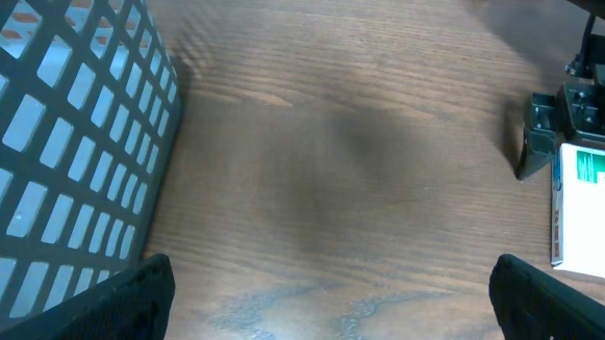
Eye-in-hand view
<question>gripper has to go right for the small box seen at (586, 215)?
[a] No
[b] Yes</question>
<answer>b</answer>
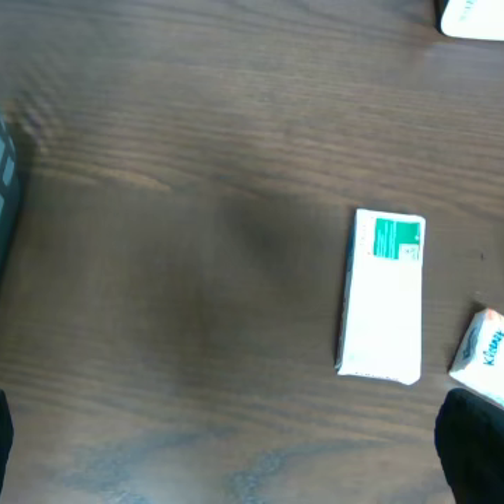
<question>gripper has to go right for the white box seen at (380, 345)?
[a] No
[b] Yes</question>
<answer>b</answer>
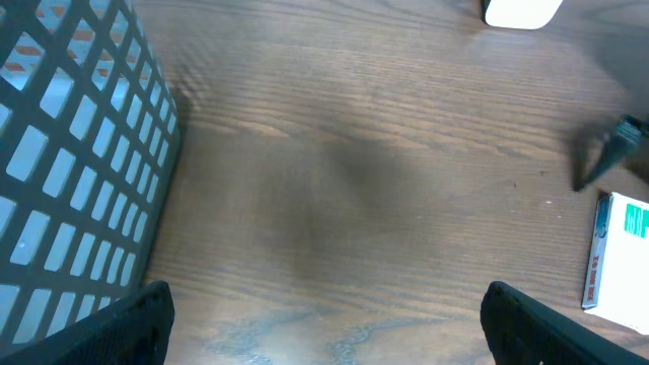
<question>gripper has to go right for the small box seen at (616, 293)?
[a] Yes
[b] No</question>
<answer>a</answer>
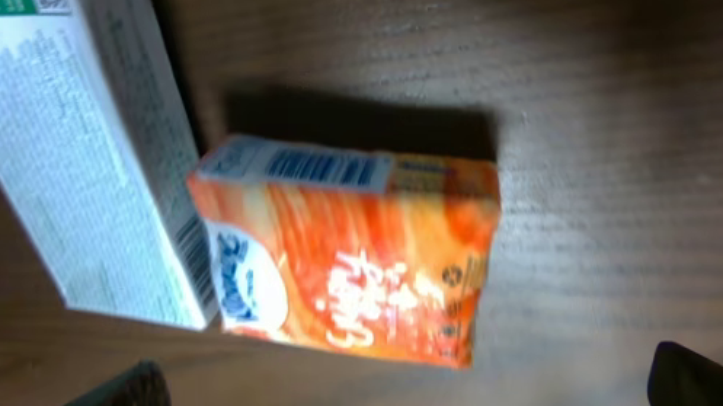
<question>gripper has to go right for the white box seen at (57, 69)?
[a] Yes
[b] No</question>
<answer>b</answer>
